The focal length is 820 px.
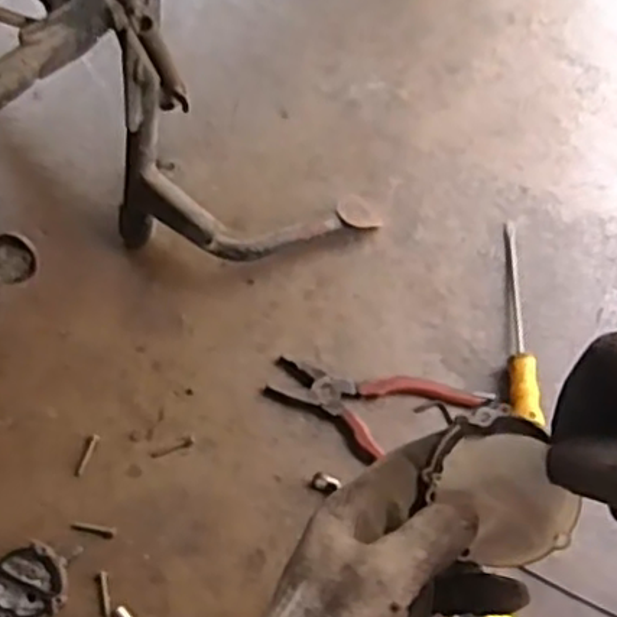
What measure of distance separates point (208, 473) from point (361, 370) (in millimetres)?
165

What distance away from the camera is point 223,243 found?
0.736 meters

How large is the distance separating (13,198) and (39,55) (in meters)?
0.257

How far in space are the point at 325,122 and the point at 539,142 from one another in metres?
0.208

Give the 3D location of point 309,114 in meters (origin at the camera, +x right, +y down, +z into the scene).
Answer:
(-0.001, -0.182, 0.856)

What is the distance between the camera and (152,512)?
0.694 metres

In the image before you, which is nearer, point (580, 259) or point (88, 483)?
point (88, 483)

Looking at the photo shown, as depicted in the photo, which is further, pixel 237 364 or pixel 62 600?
pixel 237 364

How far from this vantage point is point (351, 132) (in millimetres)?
848

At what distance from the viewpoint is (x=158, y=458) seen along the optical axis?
2.343 ft

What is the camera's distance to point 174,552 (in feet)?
2.231

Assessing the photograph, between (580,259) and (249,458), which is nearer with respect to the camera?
(249,458)

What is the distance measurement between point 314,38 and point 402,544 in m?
0.667

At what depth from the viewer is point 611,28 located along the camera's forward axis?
2.973 ft

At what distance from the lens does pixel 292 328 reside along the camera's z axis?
762mm

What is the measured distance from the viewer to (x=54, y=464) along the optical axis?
27.99 inches

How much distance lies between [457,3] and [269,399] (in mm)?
462

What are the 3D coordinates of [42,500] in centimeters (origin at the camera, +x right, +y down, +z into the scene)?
(-23.6, 17.0, 70.0)

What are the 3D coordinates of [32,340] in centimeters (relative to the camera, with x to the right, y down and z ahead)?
(-25.7, 3.2, 76.0)

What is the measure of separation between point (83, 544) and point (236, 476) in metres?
0.145

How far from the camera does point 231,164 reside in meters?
0.834
